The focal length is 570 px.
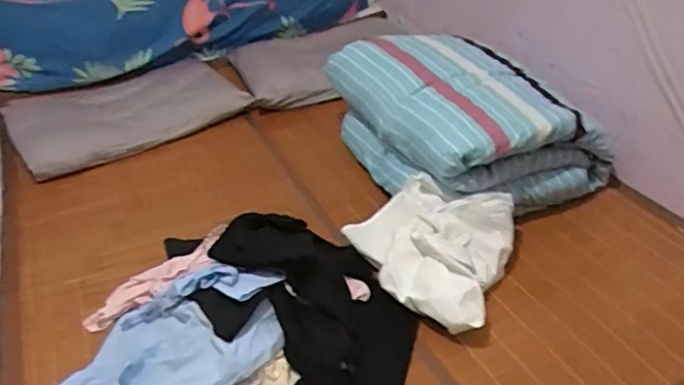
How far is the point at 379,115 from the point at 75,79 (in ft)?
3.959

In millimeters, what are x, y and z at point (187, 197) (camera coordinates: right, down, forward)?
(-442, 15, 1638)

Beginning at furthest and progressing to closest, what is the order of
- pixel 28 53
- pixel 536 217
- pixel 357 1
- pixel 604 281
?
pixel 357 1
pixel 28 53
pixel 536 217
pixel 604 281

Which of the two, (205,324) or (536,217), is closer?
(205,324)

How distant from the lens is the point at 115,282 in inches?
51.87

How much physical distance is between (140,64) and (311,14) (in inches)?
30.18

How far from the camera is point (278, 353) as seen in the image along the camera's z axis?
1.004m

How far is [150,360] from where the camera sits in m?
1.039

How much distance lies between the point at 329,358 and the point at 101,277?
0.622 metres

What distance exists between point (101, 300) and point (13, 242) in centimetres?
49.5

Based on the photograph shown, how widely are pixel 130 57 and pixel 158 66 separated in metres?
0.104

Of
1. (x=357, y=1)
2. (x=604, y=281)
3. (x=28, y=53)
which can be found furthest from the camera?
(x=357, y=1)

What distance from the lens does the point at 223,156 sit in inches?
67.92

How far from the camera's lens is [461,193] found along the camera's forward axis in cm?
129.5

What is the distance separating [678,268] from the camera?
1275 mm

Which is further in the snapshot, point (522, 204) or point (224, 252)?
point (522, 204)

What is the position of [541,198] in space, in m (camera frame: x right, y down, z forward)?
(0.484, 0.015, 1.392)

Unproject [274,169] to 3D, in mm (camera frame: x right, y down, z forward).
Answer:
(-198, -67, 1682)

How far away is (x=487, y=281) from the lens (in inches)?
49.57

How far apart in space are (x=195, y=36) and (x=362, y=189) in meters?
0.867

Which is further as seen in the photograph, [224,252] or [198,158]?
[198,158]

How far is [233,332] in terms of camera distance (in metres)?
0.972

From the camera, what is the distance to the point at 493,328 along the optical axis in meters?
1.195
